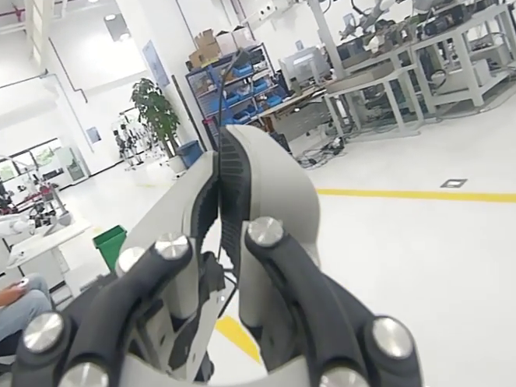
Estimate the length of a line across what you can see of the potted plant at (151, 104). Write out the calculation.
Real size ≈ 107.2 cm
Opposite edges: (137, 82), (175, 143)
Size in pixels = sqrt((175 - 137)^2 + (143 - 82)^2) = 72 px
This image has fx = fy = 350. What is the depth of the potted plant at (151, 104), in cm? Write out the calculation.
Depth = focal length * real size / size in pixels = 350 * 107.2 / 72 = 521.1 cm
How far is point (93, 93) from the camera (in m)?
6.376
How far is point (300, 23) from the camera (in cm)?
547.2
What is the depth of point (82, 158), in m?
6.469
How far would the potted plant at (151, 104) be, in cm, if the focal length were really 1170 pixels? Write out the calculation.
Depth = focal length * real size / size in pixels = 1170 * 107.2 / 72 = 1742.0 cm
